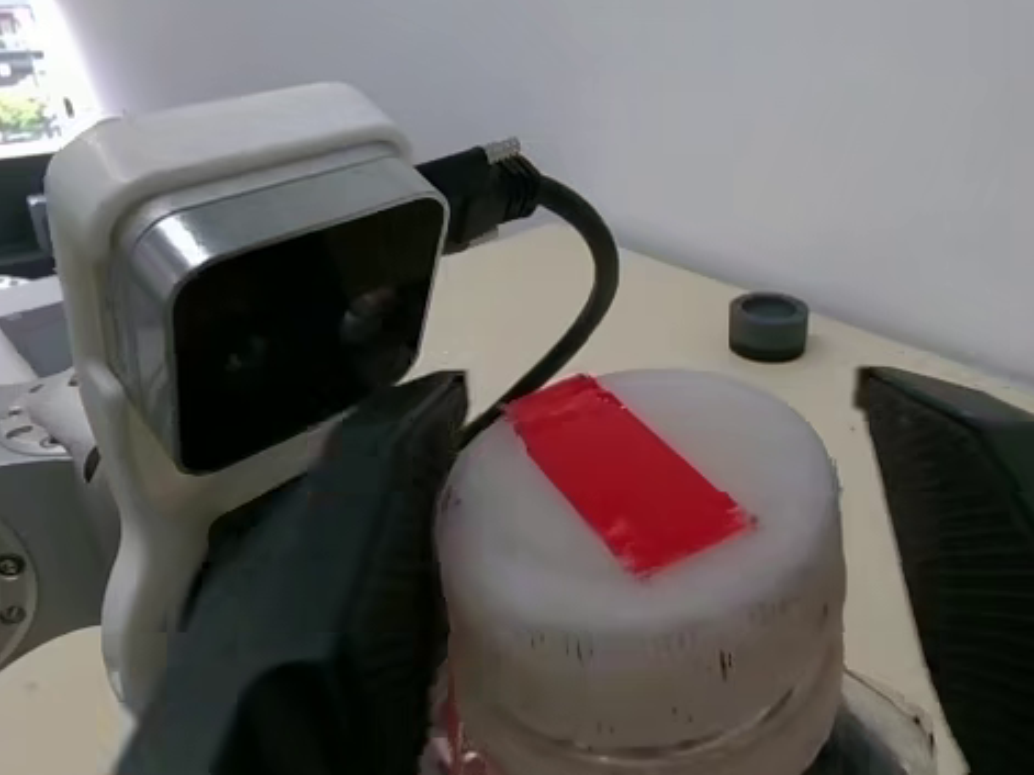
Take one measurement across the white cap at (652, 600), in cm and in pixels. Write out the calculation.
True size ≈ 3.8 cm
Opposite edges: (450, 617), (844, 585)
Size in the image = √((844 - 450)² + (617 - 585)²) = 395 px
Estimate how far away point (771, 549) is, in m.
0.078
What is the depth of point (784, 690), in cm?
7.9
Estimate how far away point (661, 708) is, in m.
0.074
